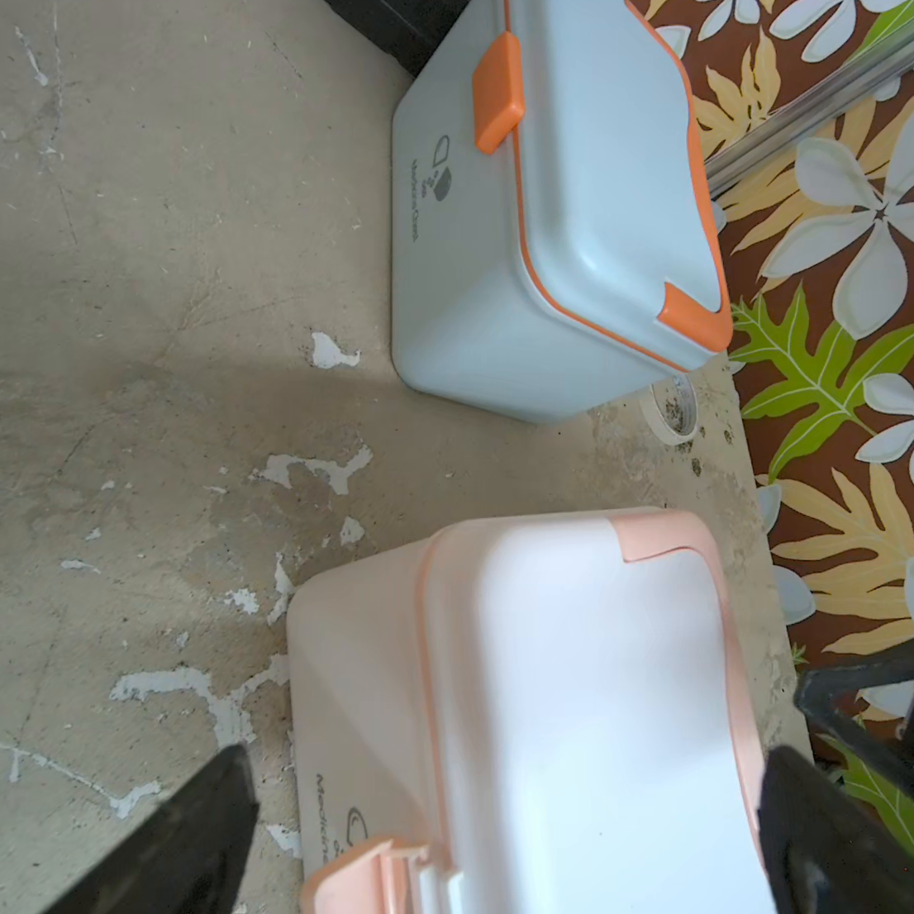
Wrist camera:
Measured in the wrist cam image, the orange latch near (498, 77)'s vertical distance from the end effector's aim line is 0.125 m up.
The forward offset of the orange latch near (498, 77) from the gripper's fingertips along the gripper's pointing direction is 0.264 m.
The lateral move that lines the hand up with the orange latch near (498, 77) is 0.005 m left.
